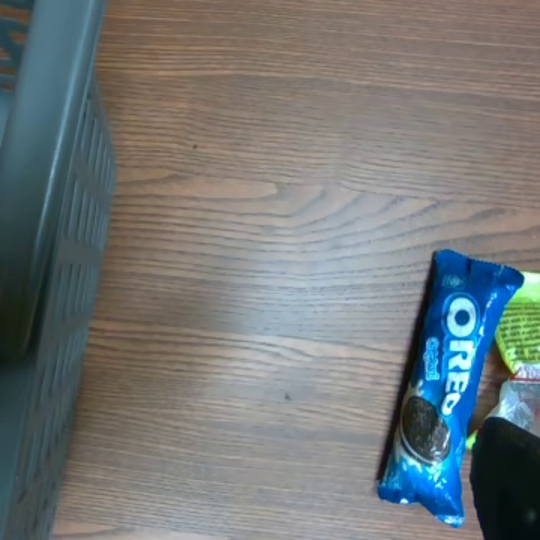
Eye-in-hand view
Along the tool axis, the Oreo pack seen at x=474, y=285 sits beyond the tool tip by 0.252 m.
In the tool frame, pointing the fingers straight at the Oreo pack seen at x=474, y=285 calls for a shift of 0.199 m right and 0.098 m down.
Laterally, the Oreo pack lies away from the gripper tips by 0.199 m right.
